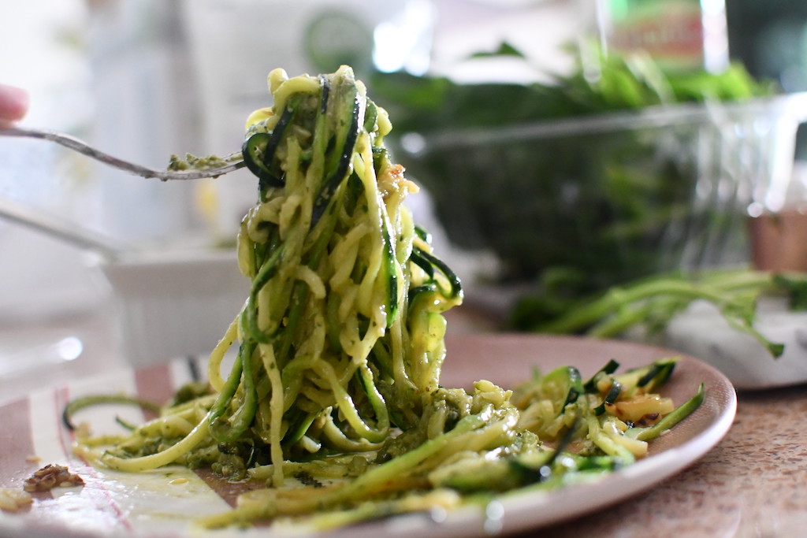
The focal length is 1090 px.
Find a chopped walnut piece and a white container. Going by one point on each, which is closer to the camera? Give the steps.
Chopped walnut piece: at (52, 478), depth ≈ 38.1 cm
White container: at (174, 302), depth ≈ 57.9 cm
Depths: 38.1 < 57.9
Closer to the camera: chopped walnut piece
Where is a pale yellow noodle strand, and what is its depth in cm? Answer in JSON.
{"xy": [274, 411], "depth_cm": 38.2}
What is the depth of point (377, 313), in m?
0.387
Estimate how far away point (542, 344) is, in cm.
51.1
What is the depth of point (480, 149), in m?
0.674
